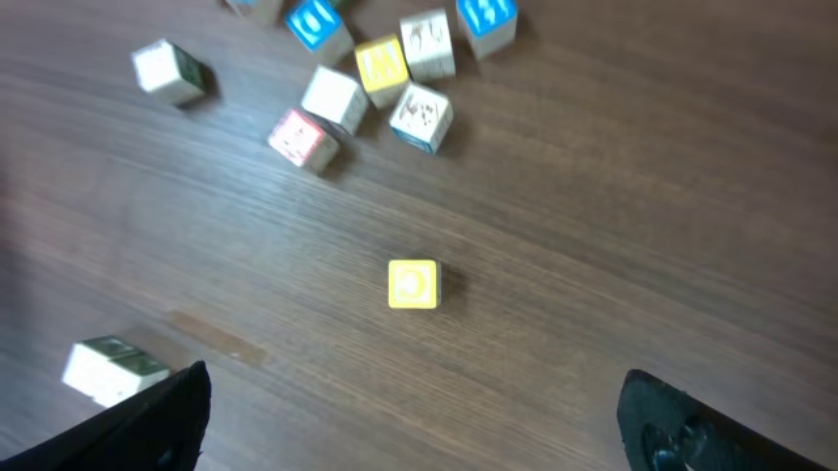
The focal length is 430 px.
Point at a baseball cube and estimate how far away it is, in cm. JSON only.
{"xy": [499, 26], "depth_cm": 27.2}
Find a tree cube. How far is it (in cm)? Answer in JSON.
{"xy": [423, 113], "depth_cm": 27.2}
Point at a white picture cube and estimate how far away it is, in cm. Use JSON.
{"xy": [170, 80], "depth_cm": 30.8}
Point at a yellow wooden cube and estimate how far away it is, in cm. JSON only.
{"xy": [414, 274], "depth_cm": 26.5}
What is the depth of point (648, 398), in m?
0.084
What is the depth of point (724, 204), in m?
0.267
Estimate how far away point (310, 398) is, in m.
0.302
